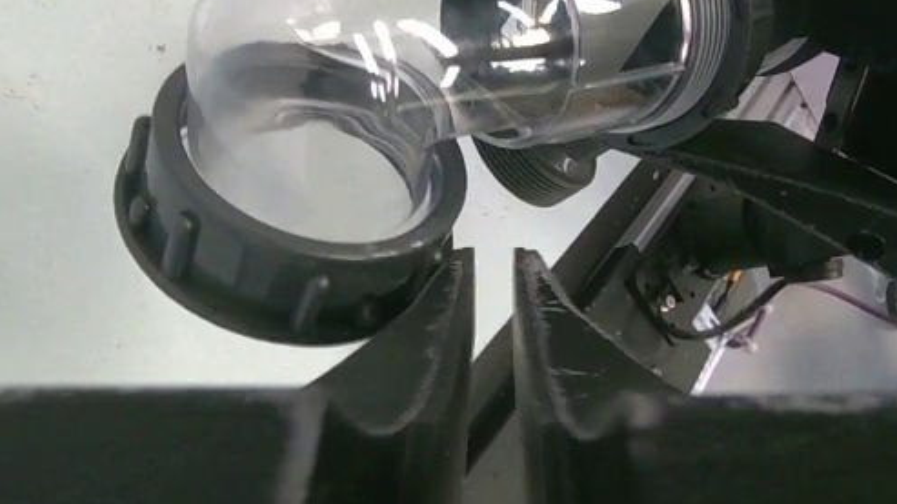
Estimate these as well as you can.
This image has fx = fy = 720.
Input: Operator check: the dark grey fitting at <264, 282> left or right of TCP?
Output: left
